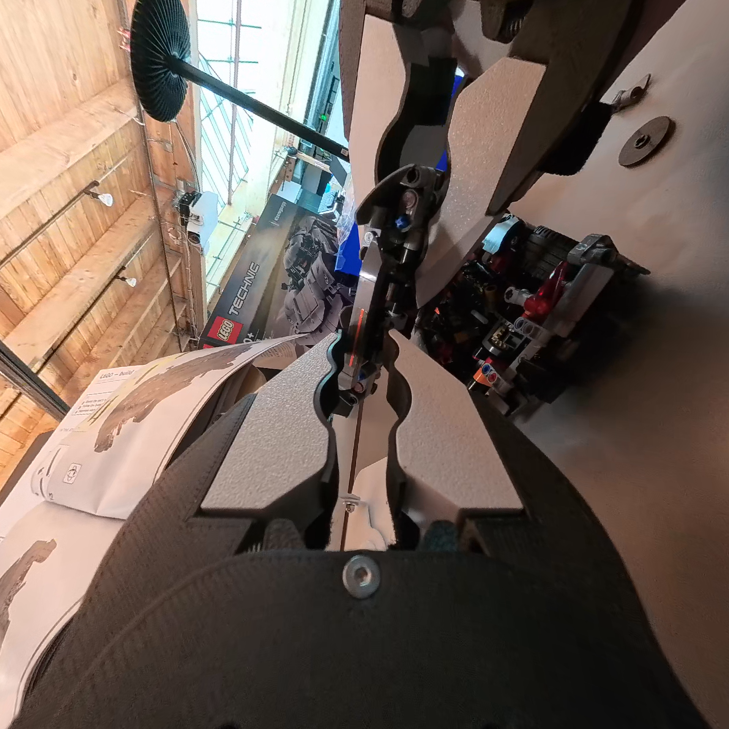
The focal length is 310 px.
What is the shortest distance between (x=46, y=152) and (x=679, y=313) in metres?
3.840

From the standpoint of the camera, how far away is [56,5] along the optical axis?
2.306m

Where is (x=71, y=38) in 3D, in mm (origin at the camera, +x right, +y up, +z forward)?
(-2389, 2655, 2491)

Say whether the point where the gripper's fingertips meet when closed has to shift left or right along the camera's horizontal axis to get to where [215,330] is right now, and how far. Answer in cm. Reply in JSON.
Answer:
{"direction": "left", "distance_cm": 22.3}

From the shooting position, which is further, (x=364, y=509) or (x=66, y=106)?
(x=66, y=106)

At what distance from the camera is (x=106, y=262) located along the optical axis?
3.472 m

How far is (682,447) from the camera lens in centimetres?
11.6

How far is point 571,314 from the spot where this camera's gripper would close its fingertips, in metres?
0.091

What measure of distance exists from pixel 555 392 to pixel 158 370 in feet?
1.272

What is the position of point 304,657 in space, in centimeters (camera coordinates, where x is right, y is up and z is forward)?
(-0.8, -3.9, 4.1)

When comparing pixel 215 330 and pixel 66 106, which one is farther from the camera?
pixel 66 106

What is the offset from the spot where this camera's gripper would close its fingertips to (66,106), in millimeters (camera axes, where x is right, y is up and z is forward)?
(-2573, 2207, 2487)

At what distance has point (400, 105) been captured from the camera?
0.115m

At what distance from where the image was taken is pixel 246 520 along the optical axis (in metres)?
0.061

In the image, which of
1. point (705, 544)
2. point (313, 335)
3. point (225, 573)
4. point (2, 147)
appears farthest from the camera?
point (2, 147)

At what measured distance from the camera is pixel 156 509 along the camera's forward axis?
2.47 inches

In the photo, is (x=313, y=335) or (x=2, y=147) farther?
(x=2, y=147)

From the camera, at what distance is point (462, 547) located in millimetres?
62

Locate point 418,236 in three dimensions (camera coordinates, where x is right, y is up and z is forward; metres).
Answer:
(0.023, 0.053, 0.127)

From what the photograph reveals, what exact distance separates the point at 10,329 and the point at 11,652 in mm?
4028

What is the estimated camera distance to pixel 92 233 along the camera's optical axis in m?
3.446

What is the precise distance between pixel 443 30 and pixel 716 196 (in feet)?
0.435

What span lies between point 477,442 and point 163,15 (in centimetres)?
173.9

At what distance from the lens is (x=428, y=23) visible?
0.109 meters

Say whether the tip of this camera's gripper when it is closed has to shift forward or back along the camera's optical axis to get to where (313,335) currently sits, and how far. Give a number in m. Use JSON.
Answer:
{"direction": "forward", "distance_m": 0.371}

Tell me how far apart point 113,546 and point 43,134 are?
3.965 m

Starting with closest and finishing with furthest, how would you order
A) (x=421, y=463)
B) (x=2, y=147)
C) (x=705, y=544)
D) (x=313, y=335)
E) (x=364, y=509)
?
(x=421, y=463) → (x=705, y=544) → (x=364, y=509) → (x=313, y=335) → (x=2, y=147)
